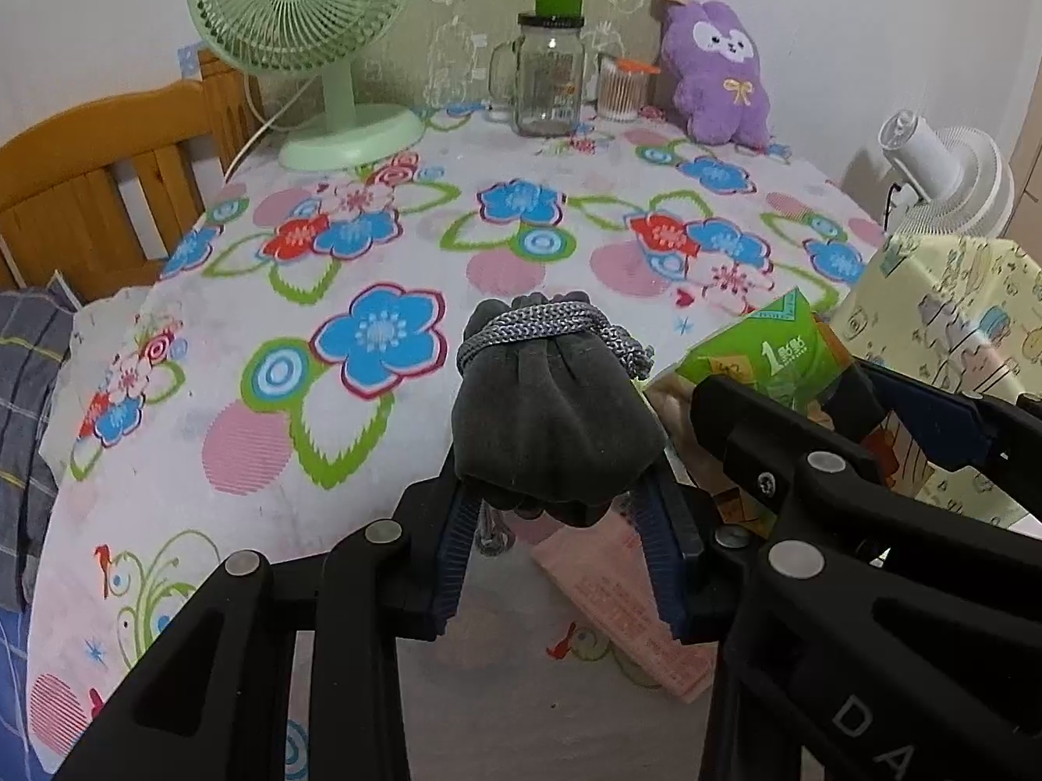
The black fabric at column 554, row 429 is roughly 45 mm across.
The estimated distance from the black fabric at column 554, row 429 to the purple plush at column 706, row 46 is 586 mm.
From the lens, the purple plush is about 515 mm away.
